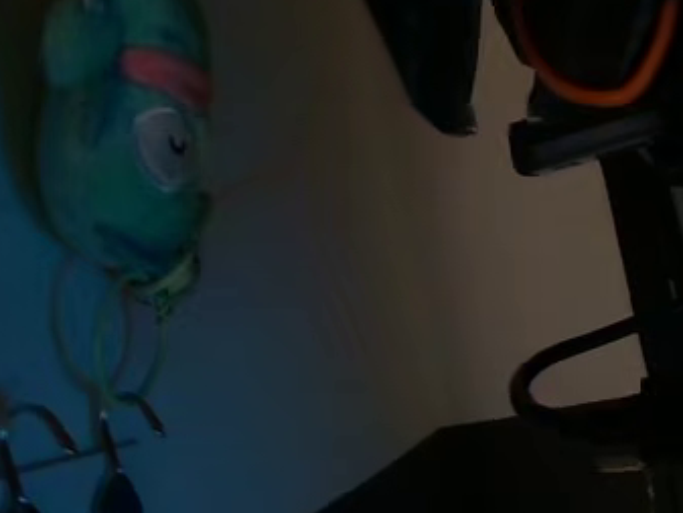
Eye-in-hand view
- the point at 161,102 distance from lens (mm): 229
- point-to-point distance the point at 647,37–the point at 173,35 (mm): 185
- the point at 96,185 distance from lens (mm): 219
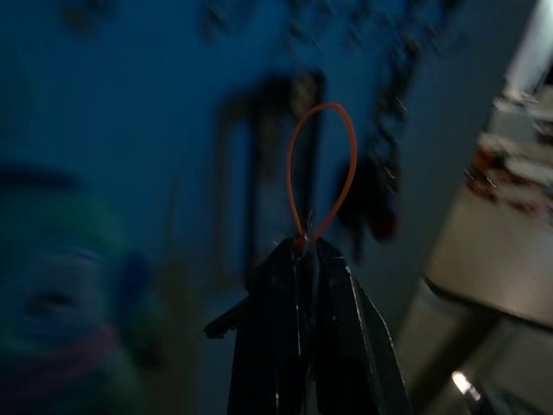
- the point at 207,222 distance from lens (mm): 163
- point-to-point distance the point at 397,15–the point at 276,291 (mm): 184
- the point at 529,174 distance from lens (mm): 967
